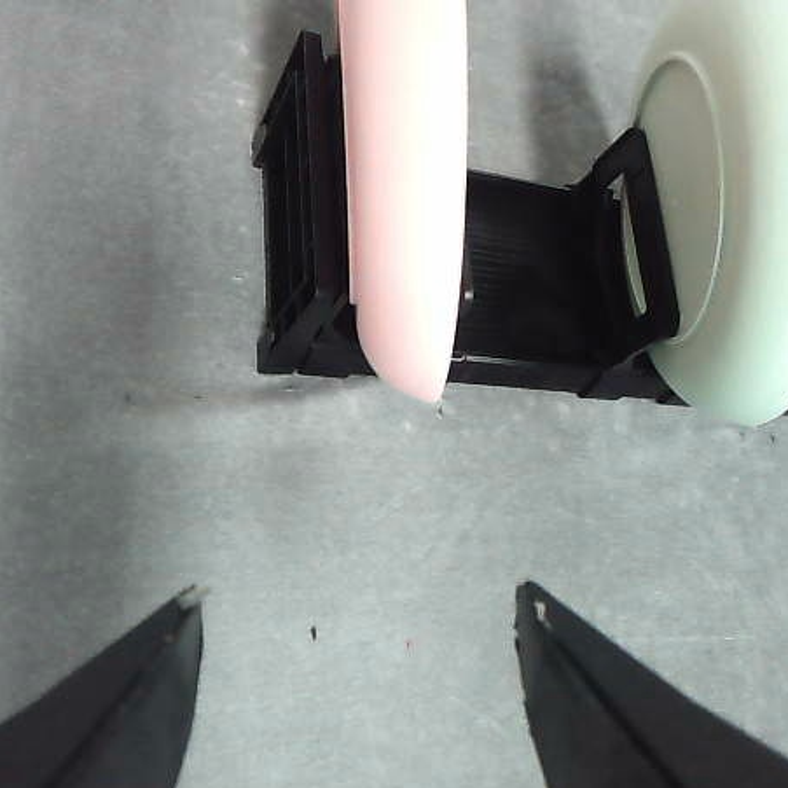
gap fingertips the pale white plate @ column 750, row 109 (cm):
24
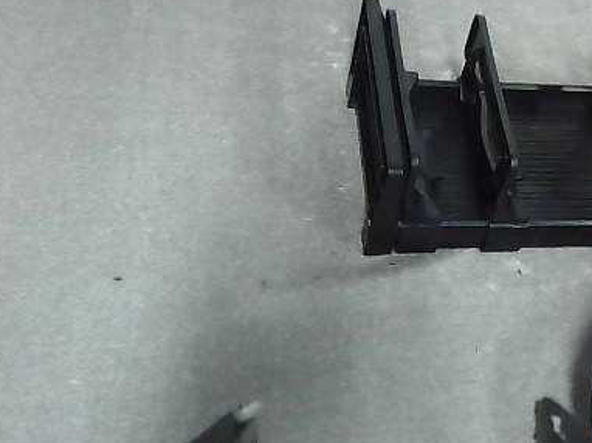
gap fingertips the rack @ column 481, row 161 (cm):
32
